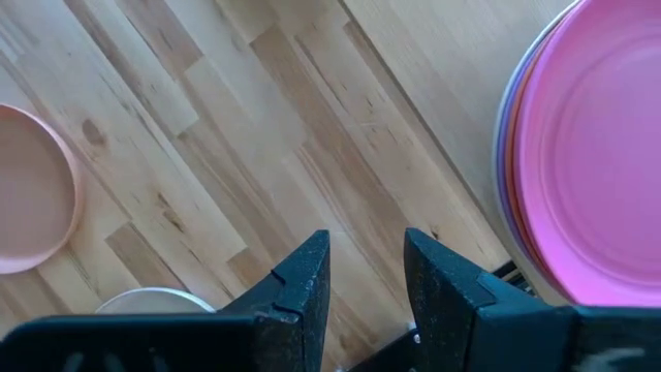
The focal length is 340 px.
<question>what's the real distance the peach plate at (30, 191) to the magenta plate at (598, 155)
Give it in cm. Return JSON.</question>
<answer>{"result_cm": 53.0}</answer>
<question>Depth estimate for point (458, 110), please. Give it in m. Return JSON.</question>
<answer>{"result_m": 0.214}</answer>
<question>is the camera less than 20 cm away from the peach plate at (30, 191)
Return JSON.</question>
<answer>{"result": false}</answer>
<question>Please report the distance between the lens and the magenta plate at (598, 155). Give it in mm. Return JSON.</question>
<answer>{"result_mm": 185}</answer>
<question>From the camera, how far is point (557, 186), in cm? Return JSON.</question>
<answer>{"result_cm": 17.9}</answer>
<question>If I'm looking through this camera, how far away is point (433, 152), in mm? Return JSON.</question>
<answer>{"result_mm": 365}</answer>
